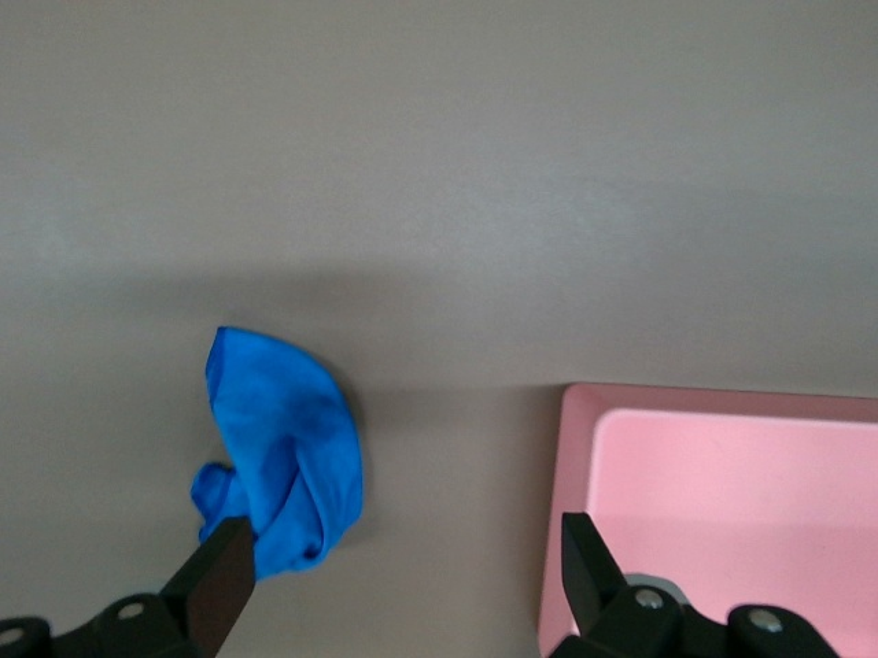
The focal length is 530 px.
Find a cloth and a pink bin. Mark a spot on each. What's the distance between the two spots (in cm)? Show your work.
Cloth: at (281, 414), depth ≈ 37.7 cm
Pink bin: at (738, 496), depth ≈ 41.5 cm
Offset in the image plane ≈ 35.5 cm
Depth offset = 41.5 - 37.7 = 3.8 cm
Straight-line distance = √(offset in the image plane² + depth offset²) = √(35.5² + 3.8²) = 35.7 cm
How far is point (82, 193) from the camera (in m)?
0.365
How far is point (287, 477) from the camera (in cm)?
37.6
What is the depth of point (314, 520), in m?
0.375
